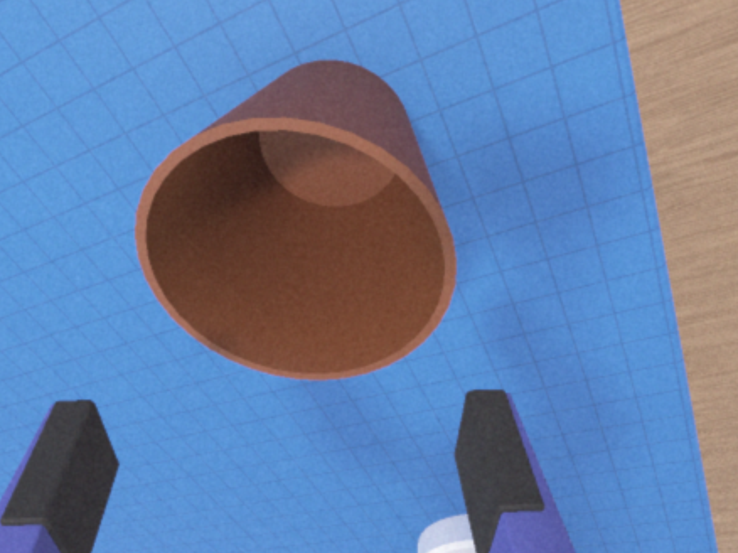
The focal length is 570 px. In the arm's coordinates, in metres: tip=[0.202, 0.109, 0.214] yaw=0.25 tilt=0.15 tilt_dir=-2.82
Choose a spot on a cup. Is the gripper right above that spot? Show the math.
Cup: at (302, 230)
Where the gripper would land: (346, 163)
Offset right in the image ≈ -0.016 m
Offset up in the image ≈ -0.021 m
Image right, in the arm's axes = (cos(yaw), sin(yaw)) = (cos(0.25), sin(0.25)) = (0.969, 0.247)
Image up, in the arm's axes = (-sin(yaw), cos(yaw)) = (-0.247, 0.969)
Move = offset right × image right + offset up × image up = -0.016 × (0.969, 0.247) + (-0.021) × (-0.247, 0.969) = (-0.010, -0.024) m
Goal = tip + move = (0.202, 0.109) + (-0.010, -0.024) = (0.192, 0.085) m
Distance to move = √((-0.010)² + (-0.024)²) = 0.026 m
Lined up (within 0.02 m)? 0.026 ≥ 0.02, so no
